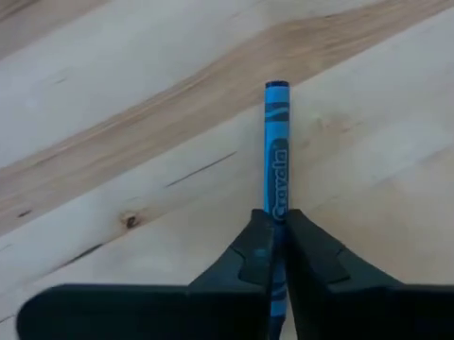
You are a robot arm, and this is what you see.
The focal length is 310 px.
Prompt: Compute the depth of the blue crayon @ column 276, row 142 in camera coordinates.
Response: Roughly 3.8 inches

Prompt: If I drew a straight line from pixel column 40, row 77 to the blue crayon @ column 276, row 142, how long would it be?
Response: Roughly 3.4 inches

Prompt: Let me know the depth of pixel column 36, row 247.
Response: Roughly 4.5 inches

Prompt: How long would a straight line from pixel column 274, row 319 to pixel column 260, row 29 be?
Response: Roughly 3.8 inches

